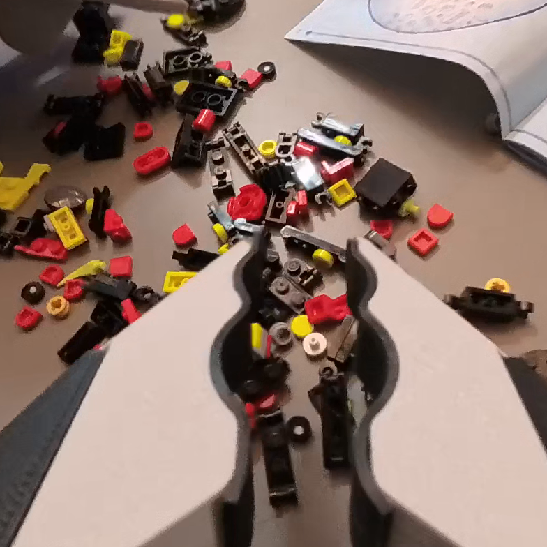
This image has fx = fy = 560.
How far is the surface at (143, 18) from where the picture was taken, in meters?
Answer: 0.293 meters
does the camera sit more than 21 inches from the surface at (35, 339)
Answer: no
